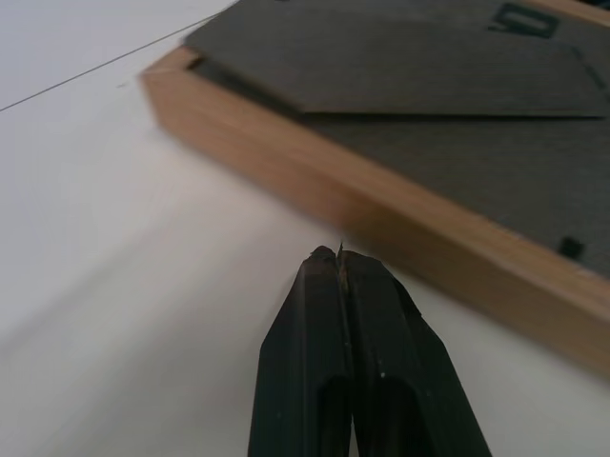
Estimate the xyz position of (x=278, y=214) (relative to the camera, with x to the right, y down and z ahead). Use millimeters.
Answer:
(-8, -4, 111)

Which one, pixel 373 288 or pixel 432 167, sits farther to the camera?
pixel 432 167

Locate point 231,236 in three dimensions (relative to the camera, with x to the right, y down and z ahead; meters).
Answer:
(-0.021, 0.002, 0.108)

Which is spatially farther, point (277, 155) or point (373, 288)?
point (277, 155)

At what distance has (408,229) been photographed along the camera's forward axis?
90mm

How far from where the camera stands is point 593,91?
0.399 ft

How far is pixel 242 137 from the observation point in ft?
0.34

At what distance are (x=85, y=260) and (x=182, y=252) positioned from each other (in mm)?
26

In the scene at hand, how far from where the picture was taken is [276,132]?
10.1 centimetres

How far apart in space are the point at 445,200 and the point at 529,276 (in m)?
0.03

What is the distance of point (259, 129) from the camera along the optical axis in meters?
0.10

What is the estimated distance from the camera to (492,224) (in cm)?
8.9

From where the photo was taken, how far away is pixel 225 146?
11.1 centimetres

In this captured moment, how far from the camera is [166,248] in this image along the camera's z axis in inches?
4.17

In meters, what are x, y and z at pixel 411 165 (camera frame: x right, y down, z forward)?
(0.028, -0.017, 0.098)

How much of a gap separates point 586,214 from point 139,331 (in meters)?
0.12

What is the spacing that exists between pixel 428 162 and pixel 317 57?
0.153 ft

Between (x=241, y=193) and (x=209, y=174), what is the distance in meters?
0.01

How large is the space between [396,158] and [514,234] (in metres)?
0.03

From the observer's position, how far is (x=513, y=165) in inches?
3.95
